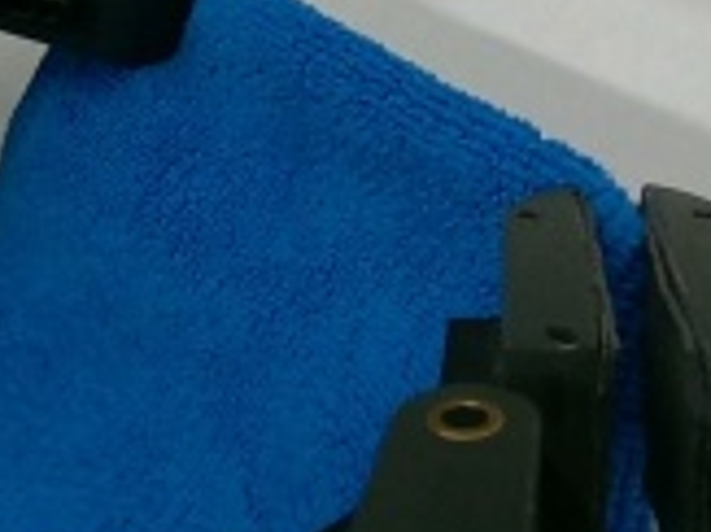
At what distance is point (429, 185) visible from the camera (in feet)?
0.514

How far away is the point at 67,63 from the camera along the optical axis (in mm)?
204

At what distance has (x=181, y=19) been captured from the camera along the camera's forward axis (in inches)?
7.37

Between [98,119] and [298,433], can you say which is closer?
[298,433]

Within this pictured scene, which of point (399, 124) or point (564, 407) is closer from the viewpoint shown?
point (564, 407)

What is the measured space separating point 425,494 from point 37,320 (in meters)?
0.154

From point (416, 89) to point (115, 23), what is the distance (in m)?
0.059

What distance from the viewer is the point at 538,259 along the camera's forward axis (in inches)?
3.64

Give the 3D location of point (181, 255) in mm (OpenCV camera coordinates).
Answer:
(-32, -2, 187)

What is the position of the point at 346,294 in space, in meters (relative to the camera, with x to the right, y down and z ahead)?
(-0.001, 0.005, 0.165)

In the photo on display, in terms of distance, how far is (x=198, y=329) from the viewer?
181 mm

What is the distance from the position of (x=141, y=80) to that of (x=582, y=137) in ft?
0.285

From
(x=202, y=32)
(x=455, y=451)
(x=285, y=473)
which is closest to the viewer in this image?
(x=455, y=451)

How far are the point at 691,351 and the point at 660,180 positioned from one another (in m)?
0.090

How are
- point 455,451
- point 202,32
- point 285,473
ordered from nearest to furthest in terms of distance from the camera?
point 455,451 → point 285,473 → point 202,32

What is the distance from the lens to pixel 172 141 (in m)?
0.190

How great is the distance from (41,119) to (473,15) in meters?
0.092

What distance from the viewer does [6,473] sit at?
19.2cm

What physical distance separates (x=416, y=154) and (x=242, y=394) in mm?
51

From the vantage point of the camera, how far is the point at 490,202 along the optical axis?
146 mm

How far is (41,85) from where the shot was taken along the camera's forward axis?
0.683 feet

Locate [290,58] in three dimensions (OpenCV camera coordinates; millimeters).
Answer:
(-11, -38, 177)
